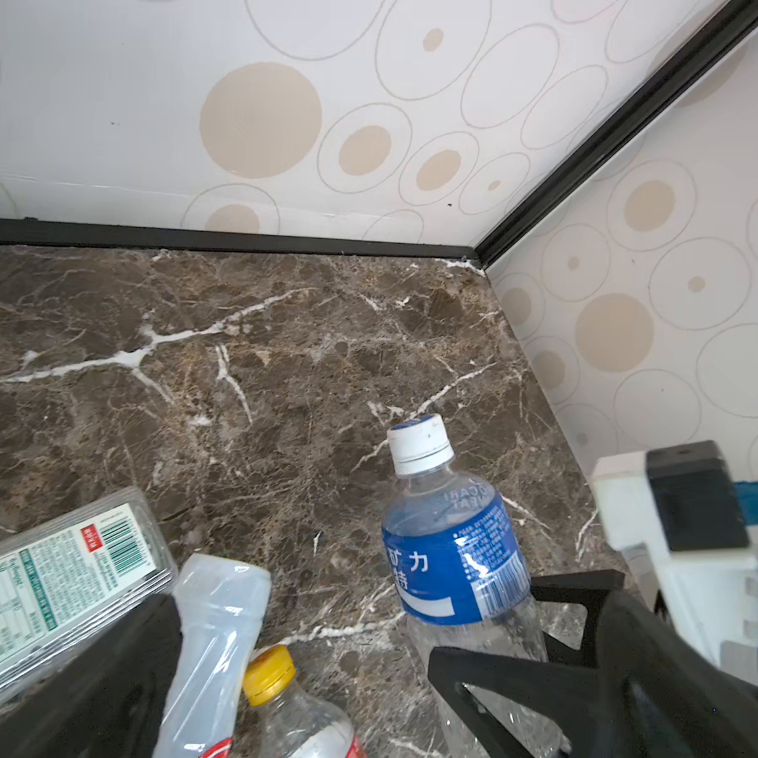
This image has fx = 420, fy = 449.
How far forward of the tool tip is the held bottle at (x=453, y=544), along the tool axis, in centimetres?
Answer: 7.8 cm
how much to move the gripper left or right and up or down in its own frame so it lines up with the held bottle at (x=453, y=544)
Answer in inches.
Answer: Right: 1.2 in and down: 2.4 in
